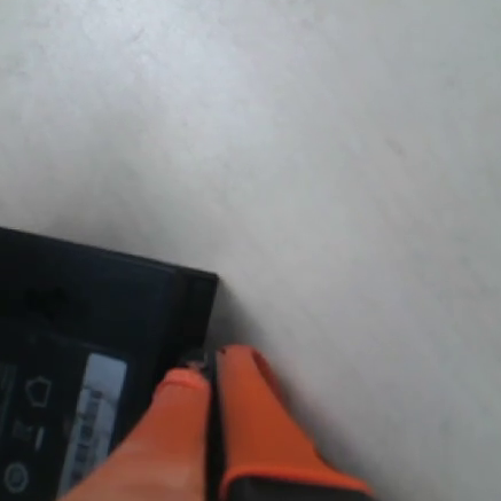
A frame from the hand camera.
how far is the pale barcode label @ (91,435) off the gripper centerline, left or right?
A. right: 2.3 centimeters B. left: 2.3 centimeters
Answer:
B
